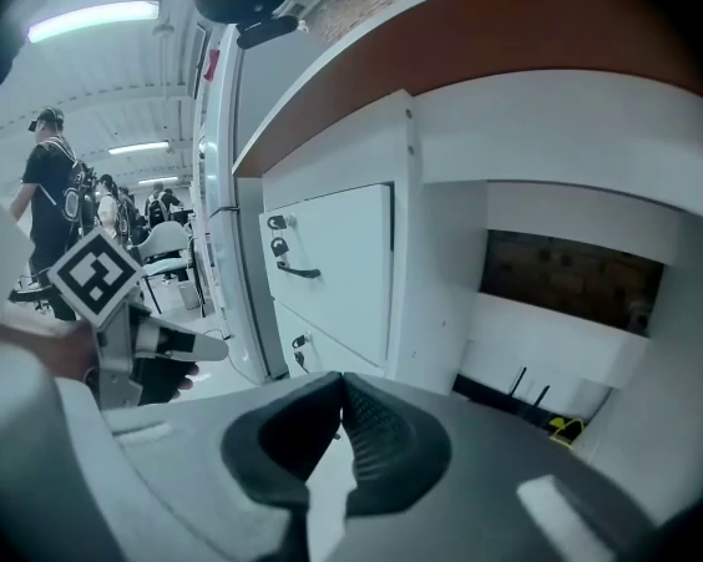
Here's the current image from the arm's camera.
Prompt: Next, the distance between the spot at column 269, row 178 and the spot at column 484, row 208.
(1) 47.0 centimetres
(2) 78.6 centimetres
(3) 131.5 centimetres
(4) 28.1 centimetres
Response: 1

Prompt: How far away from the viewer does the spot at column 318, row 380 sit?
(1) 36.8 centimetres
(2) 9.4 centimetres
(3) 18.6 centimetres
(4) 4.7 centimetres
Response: 2

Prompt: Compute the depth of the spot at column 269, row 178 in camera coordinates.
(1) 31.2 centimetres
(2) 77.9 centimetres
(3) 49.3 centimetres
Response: 1

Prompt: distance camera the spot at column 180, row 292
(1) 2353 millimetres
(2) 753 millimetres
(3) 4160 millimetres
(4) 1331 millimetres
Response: 4

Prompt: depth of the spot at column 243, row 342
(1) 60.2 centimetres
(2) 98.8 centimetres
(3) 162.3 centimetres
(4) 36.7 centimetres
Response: 1

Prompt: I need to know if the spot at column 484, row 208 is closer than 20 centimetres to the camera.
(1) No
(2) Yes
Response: 1

